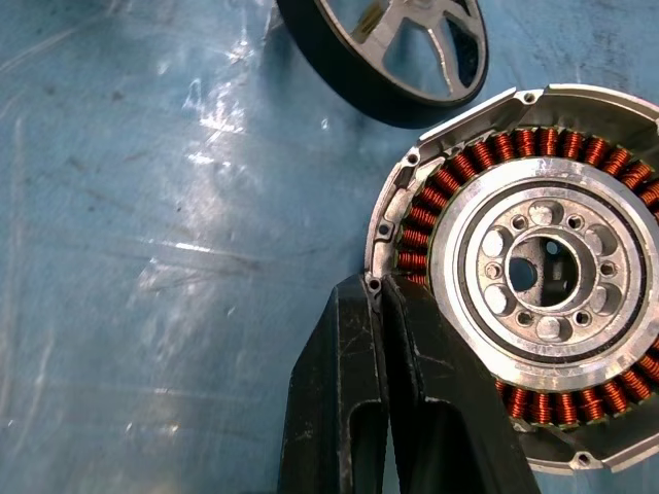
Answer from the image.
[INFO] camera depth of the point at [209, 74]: 128 mm
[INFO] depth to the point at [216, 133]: 123 mm
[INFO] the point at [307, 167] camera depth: 129 mm
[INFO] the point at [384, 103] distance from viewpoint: 116 mm
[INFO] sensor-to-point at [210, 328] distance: 107 mm
